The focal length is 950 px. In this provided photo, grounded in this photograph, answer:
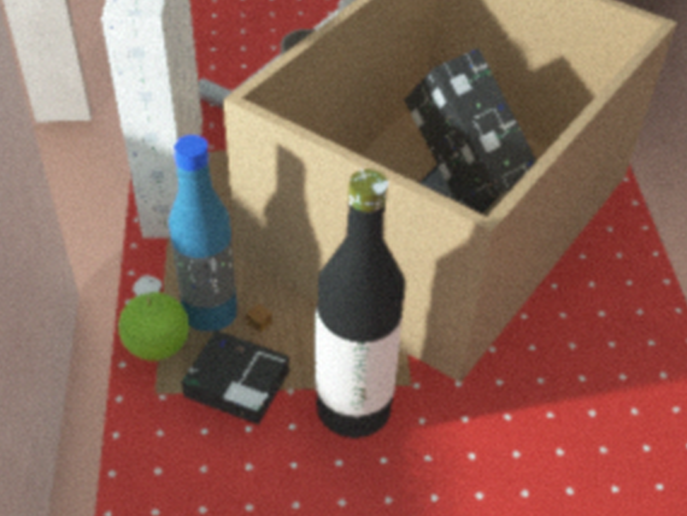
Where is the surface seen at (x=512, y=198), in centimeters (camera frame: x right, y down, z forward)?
(14.9, -5.2, 84.4)

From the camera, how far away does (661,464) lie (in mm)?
916

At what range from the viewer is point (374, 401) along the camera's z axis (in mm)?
886

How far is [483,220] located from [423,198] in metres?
0.058

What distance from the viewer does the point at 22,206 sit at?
1711 mm

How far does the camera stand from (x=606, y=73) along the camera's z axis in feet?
3.675

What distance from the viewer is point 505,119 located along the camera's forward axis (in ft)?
3.484

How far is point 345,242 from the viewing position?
775mm

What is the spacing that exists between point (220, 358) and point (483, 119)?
1.278 feet

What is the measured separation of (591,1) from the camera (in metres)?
1.077

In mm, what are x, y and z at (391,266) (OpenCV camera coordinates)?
(40, 7, 789)

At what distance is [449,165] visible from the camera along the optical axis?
1.115 metres

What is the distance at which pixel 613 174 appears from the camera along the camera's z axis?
1138 millimetres

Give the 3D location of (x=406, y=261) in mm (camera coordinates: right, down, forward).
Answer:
(60, 4, 911)
